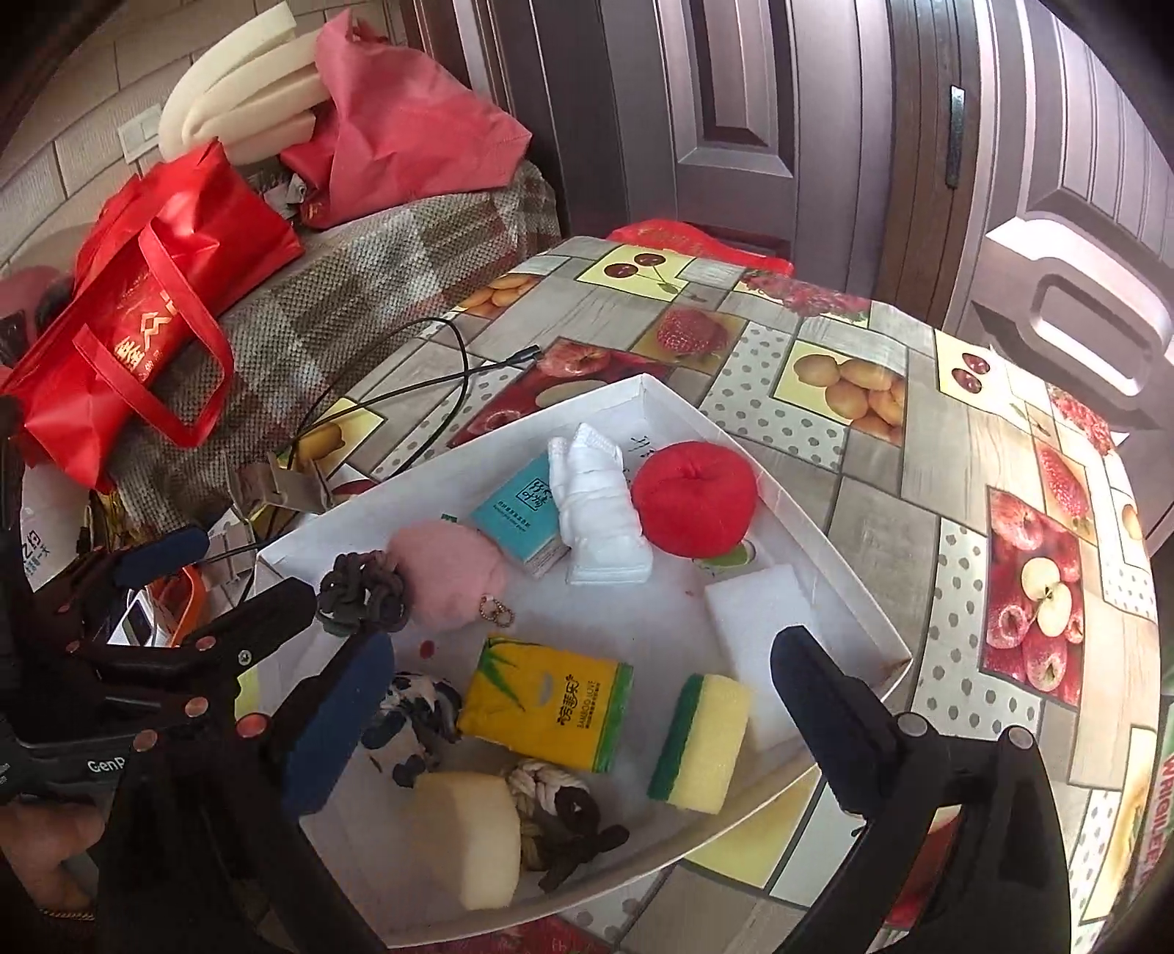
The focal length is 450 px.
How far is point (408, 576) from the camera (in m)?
0.215
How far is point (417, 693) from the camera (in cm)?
19.6
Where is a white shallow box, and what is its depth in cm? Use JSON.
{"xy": [822, 544], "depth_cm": 21.2}
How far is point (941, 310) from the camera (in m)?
0.436
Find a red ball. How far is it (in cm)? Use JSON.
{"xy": [694, 496], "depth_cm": 22.6}
